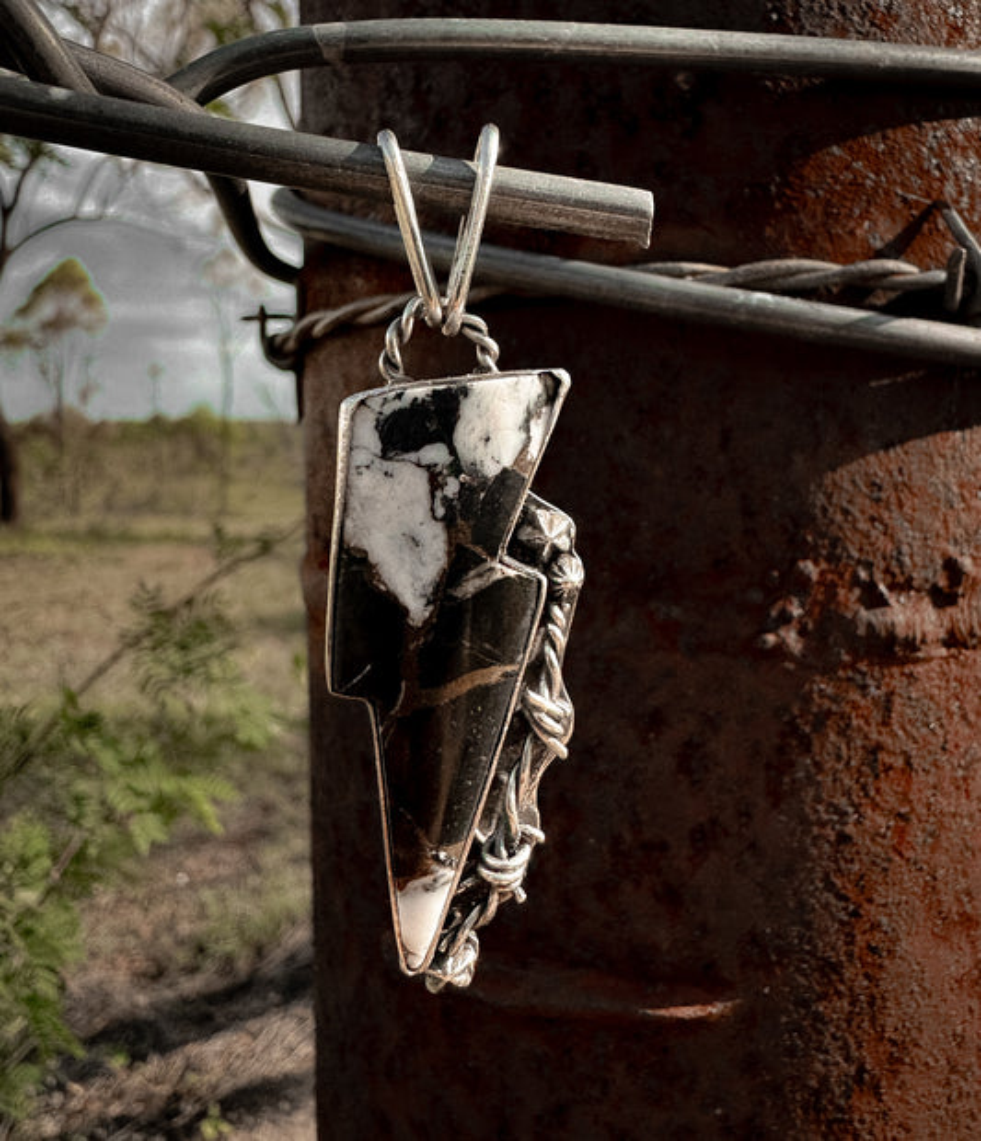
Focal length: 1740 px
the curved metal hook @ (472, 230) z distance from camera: 5.6 in
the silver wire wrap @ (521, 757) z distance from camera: 6.2 in
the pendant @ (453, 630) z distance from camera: 6.0 in
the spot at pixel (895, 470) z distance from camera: 6.9 in
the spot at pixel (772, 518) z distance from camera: 6.9 in
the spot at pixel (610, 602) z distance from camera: 7.0 in
